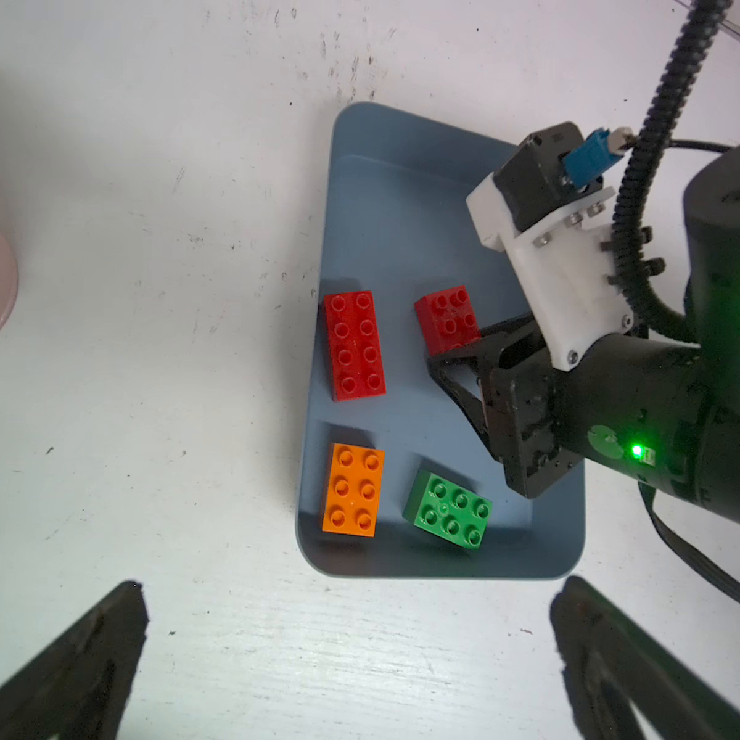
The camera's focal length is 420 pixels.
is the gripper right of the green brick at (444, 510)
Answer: no
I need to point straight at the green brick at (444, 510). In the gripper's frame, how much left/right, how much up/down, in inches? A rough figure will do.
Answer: 2in right, then 4in down
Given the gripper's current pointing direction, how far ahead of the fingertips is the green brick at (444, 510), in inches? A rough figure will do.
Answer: approx. 5in
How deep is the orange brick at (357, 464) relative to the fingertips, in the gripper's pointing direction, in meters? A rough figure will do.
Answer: approx. 0.14m
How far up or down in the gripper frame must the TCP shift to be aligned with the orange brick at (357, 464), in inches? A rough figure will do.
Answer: 3in down
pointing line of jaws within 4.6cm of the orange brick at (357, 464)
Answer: no
